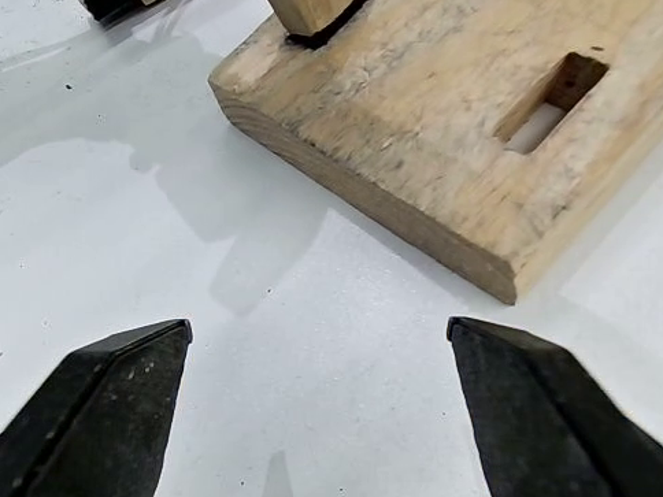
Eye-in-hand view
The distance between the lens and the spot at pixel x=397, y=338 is 126 mm.
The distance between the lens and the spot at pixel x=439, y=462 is 107 mm.
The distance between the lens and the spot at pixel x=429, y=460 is 108 mm.
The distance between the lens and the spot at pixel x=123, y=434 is 67 mm.
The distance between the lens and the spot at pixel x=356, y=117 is 141 mm.
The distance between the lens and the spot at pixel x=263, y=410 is 126 mm.
